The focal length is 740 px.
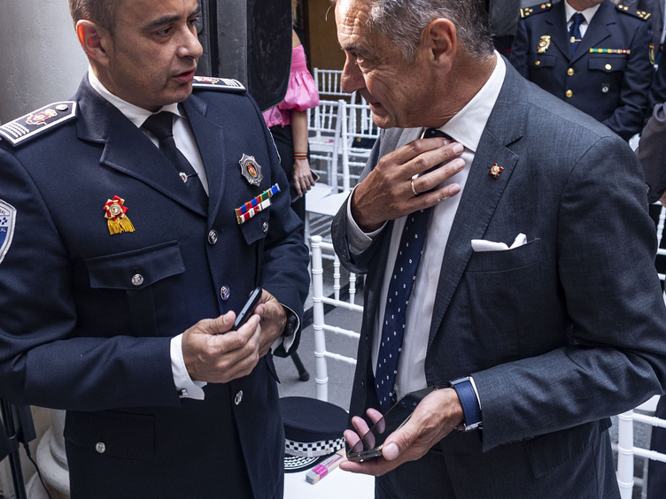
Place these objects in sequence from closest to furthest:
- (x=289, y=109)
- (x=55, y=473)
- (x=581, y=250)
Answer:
1. (x=581, y=250)
2. (x=55, y=473)
3. (x=289, y=109)

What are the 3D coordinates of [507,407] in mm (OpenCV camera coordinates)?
(240, 217, 1024)

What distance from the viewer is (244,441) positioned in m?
1.42

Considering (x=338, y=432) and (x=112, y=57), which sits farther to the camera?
(x=338, y=432)

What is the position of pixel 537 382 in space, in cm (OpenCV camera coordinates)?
(29, 19, 104)

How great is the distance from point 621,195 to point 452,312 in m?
0.29

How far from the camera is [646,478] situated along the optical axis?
2.26 m

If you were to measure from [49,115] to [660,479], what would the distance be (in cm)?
186

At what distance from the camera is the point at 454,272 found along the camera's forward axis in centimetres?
107

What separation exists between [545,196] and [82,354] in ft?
2.54

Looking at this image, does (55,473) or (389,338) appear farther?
(55,473)

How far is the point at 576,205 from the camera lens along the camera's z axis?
1.00 metres

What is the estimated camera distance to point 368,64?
42.9 inches

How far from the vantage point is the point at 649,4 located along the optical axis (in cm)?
494

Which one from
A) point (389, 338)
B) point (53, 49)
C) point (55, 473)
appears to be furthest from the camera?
point (55, 473)

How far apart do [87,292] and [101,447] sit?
0.29 m

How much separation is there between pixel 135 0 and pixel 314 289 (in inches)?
42.5

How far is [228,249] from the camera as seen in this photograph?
138 cm

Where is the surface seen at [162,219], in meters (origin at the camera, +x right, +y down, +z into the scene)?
(-0.30, -0.05, 1.28)

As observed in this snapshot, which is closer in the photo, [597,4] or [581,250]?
[581,250]

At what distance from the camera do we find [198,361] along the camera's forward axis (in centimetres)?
120

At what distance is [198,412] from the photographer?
1373 millimetres

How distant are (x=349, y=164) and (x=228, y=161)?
3108 mm
